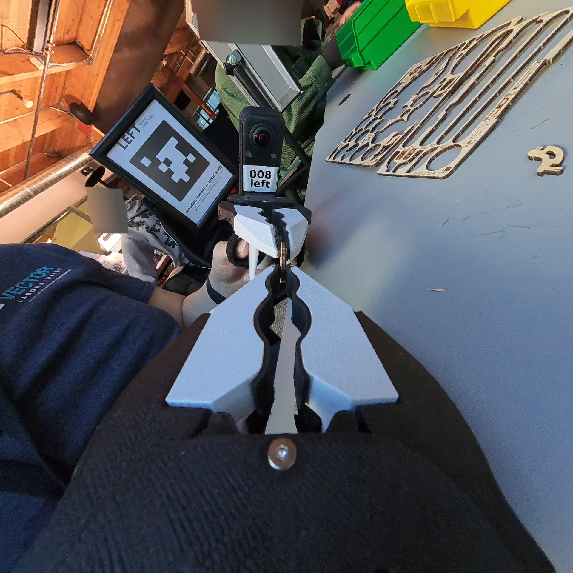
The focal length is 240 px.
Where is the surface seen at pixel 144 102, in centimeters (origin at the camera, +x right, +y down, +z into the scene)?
(-36.5, -47.6, 62.0)

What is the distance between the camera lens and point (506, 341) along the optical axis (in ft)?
0.347

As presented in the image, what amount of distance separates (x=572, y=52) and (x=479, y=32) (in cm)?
17.7

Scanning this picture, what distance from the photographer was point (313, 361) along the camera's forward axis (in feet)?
0.246

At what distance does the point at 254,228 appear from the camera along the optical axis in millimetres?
175

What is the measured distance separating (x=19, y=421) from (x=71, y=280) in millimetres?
151

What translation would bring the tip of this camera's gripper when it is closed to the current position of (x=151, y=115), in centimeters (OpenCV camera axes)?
(-35.3, -43.9, 48.0)

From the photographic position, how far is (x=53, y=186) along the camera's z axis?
183.91 inches

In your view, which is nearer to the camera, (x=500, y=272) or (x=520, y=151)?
(x=500, y=272)

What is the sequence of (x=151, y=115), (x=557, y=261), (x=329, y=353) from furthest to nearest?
(x=151, y=115)
(x=557, y=261)
(x=329, y=353)

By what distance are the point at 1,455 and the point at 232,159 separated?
1.224 meters

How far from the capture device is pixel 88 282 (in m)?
0.295

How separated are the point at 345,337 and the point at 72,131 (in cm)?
730.8

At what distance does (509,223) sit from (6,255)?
454mm

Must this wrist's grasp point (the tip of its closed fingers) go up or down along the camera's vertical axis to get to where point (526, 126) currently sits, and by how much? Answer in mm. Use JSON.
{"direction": "up", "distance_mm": 95}

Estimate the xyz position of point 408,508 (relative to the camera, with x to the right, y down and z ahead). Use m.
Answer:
(0.022, 0.040, 0.043)

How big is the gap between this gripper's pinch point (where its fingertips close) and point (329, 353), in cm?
8.4

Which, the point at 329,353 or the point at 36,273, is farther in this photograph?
the point at 36,273

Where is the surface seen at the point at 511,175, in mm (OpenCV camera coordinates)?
(140, -69, 150)

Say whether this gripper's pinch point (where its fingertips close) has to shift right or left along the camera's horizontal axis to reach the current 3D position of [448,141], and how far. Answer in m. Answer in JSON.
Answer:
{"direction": "right", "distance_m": 0.138}

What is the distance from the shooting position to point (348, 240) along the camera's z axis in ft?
0.765

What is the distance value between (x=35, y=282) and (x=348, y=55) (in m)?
0.842

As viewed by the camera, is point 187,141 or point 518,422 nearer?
point 518,422

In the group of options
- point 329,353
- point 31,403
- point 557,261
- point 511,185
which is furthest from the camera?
point 31,403

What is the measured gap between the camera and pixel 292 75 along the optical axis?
0.528 metres

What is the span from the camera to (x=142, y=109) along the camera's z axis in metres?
0.621

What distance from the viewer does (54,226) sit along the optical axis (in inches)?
191.84
